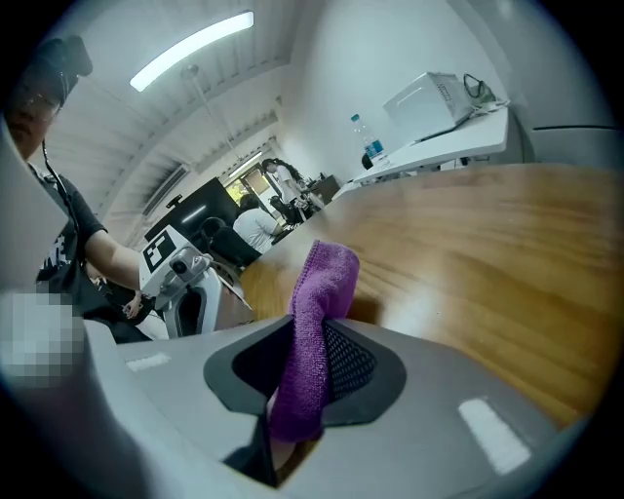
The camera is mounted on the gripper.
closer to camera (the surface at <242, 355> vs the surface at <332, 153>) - The surface at <242, 355>
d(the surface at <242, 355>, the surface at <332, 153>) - 304.8cm
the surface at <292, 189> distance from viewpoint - 203.6cm
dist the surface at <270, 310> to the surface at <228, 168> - 508.6cm
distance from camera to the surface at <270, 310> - 24.4cm
